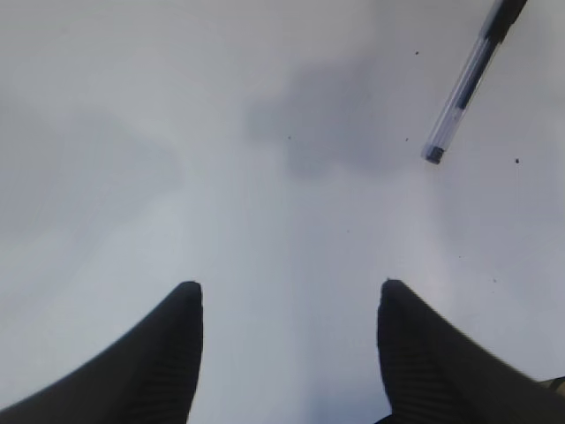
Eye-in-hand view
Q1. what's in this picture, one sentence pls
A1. Two dark gripper fingers reach in from the bottom edge over a pale, speckled surface, with a pen lying near the top right.

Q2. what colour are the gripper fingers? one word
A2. Black

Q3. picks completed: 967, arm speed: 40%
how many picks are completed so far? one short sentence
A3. 967 picks are completed so far.

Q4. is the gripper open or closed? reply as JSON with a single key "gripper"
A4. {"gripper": "open"}

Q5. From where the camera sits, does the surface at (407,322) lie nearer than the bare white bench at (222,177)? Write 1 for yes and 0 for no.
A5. 1

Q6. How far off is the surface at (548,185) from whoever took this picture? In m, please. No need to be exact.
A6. around 0.28 m

